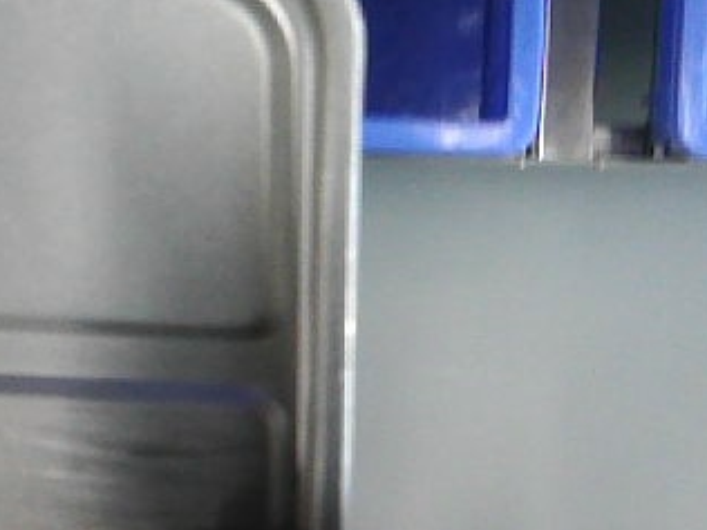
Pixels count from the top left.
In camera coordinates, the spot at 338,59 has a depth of 12.1 cm.
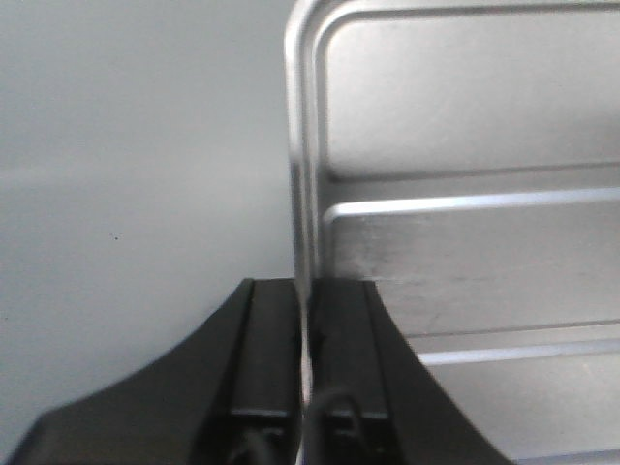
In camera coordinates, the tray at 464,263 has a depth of 13.1 cm.
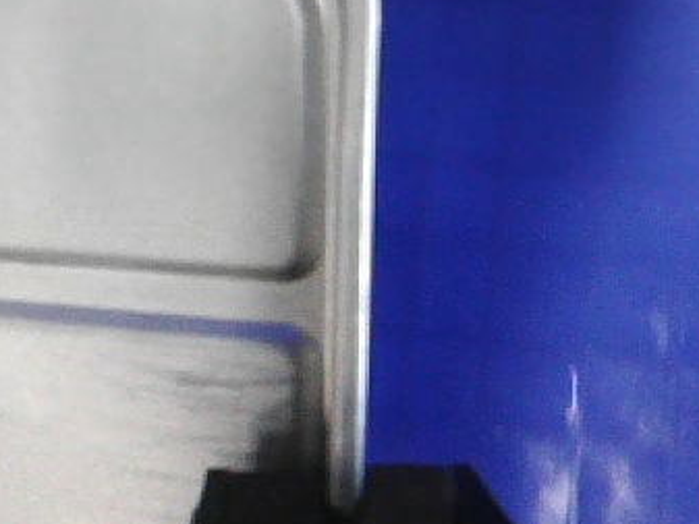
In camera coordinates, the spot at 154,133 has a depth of 13.6 cm.
